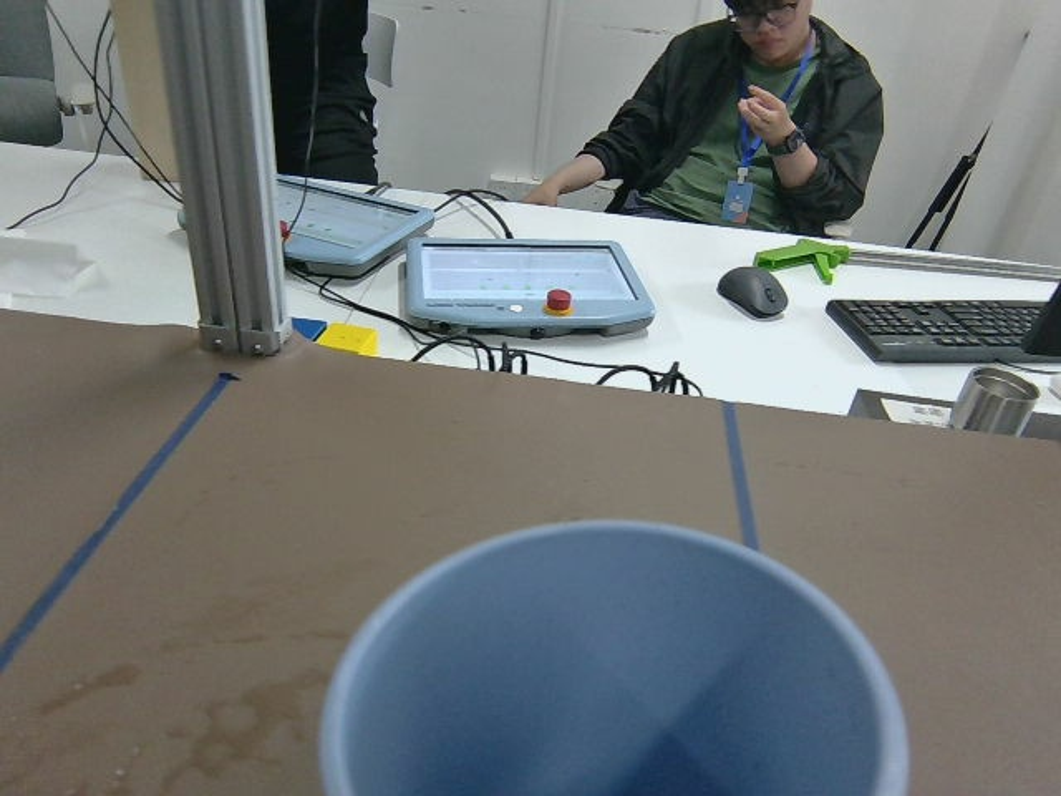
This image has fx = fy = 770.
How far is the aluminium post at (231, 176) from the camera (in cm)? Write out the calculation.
Physical size ≈ 6.5 cm
Opposite edges: (181, 180), (275, 173)
Apparent size = √((275 − 181)² + (180 − 173)²) = 94 px
Depth = focal length × physical size / apparent size = 770 × 6.5 / 94 = 53.2 cm
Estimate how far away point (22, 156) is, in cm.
125.3
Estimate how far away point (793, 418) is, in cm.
62.3
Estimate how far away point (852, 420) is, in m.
0.628
